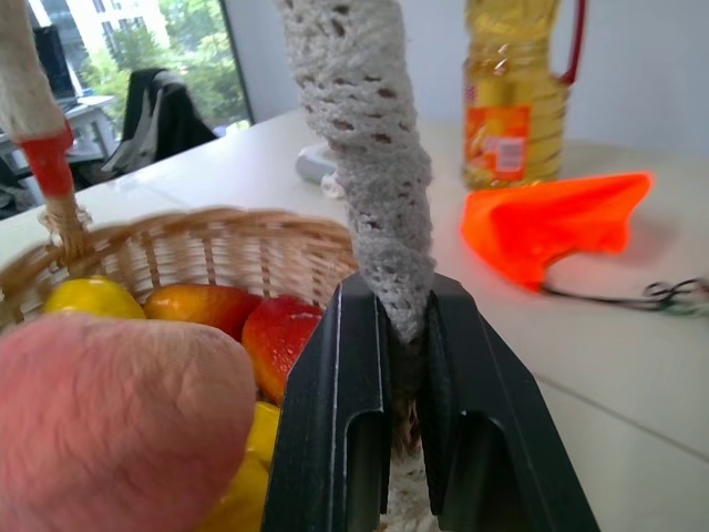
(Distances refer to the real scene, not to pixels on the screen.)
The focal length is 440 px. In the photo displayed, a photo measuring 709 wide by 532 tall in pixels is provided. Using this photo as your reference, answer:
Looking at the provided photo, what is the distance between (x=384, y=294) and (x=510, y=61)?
38.2 cm

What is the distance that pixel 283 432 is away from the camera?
59 mm

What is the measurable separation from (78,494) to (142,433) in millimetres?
18

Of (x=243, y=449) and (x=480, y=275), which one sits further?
(x=480, y=275)

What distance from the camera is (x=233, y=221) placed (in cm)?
25.3

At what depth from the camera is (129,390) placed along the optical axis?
0.11 meters

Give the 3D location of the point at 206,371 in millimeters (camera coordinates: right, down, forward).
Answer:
(-39, 29, 119)

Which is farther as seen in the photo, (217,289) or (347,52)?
(217,289)

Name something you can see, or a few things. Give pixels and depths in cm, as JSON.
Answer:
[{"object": "handle", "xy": [363, 154], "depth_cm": 6.5}]

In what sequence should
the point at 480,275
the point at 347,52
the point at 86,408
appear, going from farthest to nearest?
the point at 480,275 > the point at 86,408 > the point at 347,52

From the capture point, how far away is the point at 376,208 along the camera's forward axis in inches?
2.63

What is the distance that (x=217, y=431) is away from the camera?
11.4 cm

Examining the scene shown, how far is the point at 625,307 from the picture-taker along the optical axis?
282 mm

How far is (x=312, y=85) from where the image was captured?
2.53 inches

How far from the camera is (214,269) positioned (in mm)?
257

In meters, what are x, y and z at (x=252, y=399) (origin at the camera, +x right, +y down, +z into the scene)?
(-0.029, 0.039, 0.128)

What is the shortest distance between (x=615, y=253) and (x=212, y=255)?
292 mm

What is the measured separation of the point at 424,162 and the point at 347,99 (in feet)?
0.05
